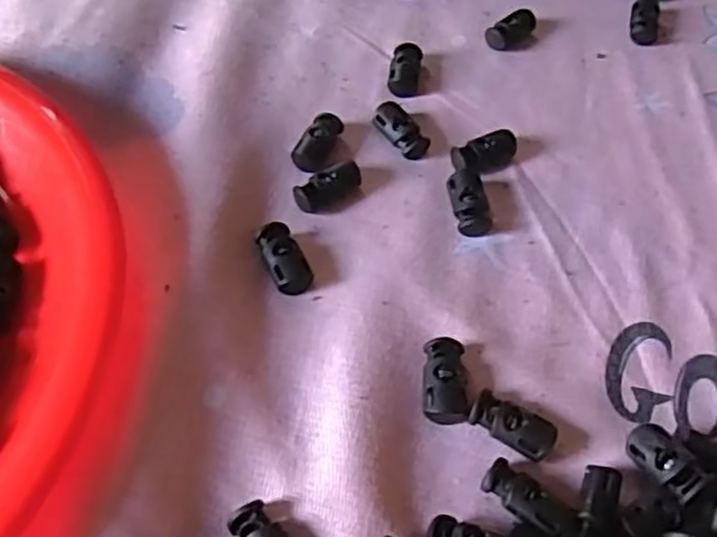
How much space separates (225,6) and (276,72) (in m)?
0.05

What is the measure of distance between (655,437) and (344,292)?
11.3 cm

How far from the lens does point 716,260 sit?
28.6 cm

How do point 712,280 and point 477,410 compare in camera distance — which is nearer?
point 477,410

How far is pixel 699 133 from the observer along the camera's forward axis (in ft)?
1.07

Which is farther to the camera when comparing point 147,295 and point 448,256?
point 448,256

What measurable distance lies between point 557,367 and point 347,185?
106 millimetres

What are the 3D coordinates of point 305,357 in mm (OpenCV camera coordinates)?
(-18, 30, 249)

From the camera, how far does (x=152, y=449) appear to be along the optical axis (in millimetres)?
217

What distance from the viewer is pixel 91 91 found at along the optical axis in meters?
0.30

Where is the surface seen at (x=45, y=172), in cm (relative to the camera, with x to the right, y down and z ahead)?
(-11.5, -3.5, 26.2)

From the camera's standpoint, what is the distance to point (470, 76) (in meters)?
0.34

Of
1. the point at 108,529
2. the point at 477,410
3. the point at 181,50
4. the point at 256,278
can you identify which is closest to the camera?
the point at 108,529

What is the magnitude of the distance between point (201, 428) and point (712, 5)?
1.112ft

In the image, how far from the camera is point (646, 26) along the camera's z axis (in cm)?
35.5

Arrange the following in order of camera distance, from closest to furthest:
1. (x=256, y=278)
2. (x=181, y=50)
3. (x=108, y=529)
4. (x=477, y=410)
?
(x=108, y=529) → (x=477, y=410) → (x=256, y=278) → (x=181, y=50)

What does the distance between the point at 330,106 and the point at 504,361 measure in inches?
5.49

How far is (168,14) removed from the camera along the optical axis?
0.34m

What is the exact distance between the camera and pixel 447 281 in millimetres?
270

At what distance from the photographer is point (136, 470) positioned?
213 millimetres

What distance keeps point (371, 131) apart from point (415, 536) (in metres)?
0.17

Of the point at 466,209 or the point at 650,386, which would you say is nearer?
the point at 650,386

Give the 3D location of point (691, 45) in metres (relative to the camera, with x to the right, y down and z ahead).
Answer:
(0.168, -0.112, 0.361)
